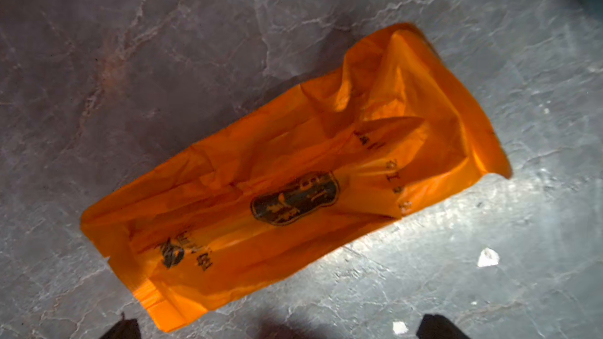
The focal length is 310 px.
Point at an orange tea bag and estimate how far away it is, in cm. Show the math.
Pixel: (296, 181)
Edge pixels: (107, 258), (468, 92)
Apparent span = √((468 - 107)² + (258 - 92)²) = 397 px
Real span ≈ 12.6 cm
Distance from the camera = focal length × real span / apparent span = 310 × 12.6 / 397 = 9.8 cm
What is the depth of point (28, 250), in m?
0.148
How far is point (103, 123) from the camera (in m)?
0.127
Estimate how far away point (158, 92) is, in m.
0.121
